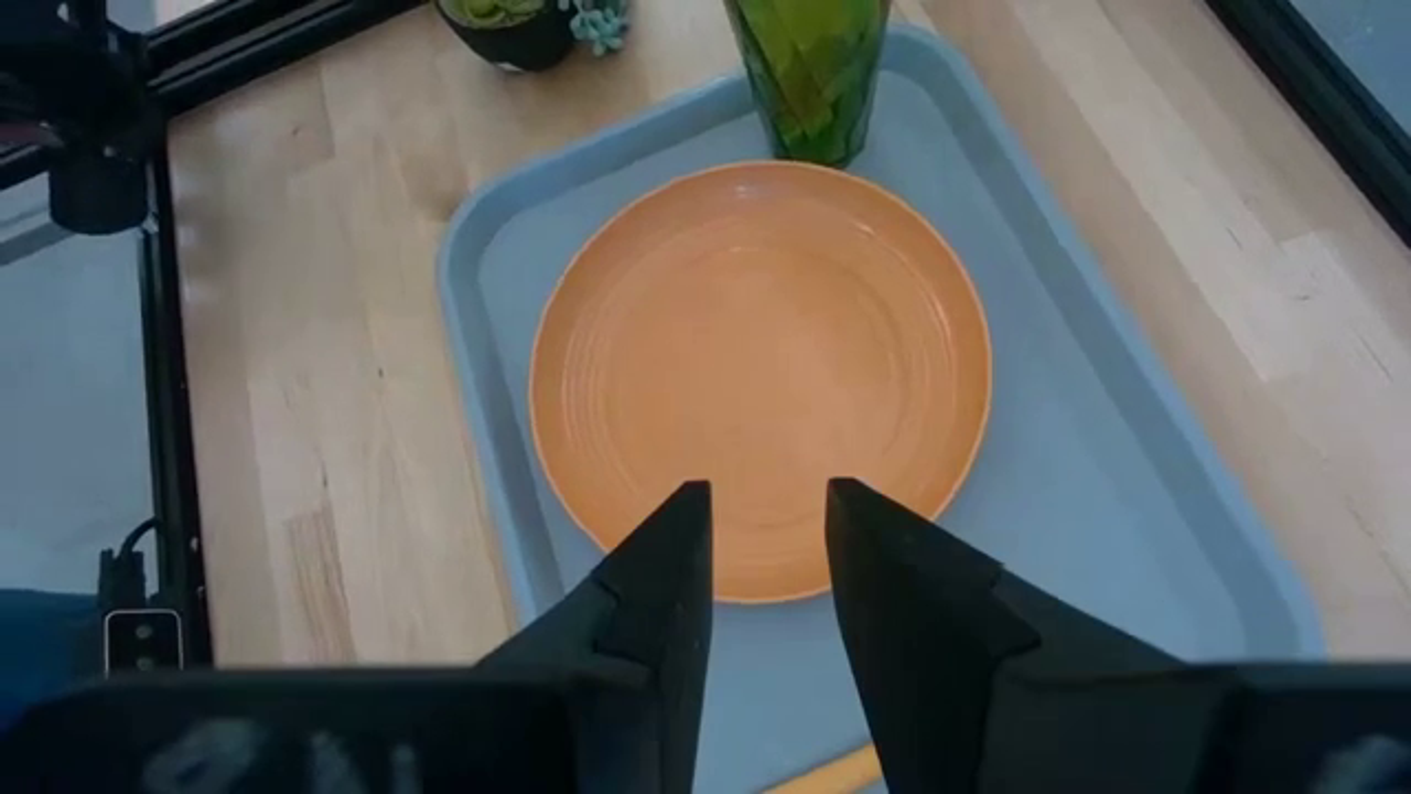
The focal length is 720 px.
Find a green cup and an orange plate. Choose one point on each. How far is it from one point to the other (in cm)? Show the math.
Green cup: pixel (810, 40), depth ≈ 33.6 cm
Orange plate: pixel (761, 345), depth ≈ 41.4 cm
Difference across the image ≈ 13.9 cm
Depth difference = 41.4 − 33.6 = 7.8 cm
Straight-line distance = √(difference across the image² + depth difference²) = √(13.9² + 7.8²) = 15.9 cm
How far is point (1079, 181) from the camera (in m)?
0.416
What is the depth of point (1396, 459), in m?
0.343
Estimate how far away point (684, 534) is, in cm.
8.4
